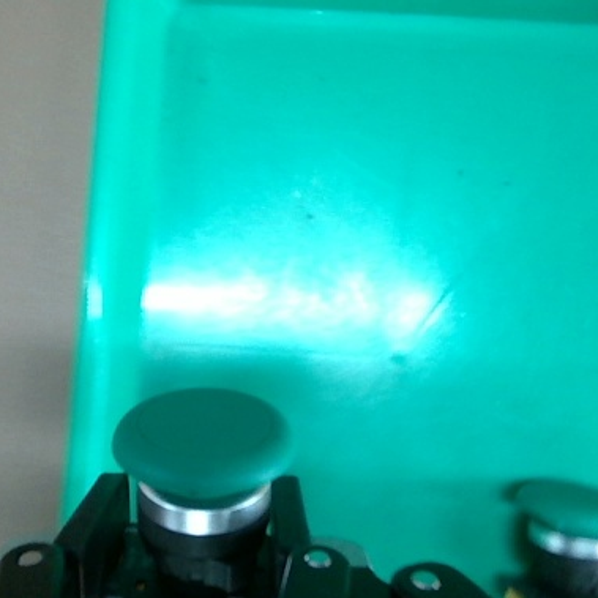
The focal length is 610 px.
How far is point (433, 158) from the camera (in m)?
0.25
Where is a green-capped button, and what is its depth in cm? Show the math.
Pixel: (207, 444)
Opposite edges: (112, 444), (291, 444)
Size in pixels = 291 - 112 = 179 px
Real size ≈ 3.8 cm
Depth = focal length * real size / size in pixels = 610 * 3.8 / 179 = 12.9 cm
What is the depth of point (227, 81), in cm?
25.8
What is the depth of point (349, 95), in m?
0.26
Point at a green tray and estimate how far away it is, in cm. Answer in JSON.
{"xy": [417, 177], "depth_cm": 25.4}
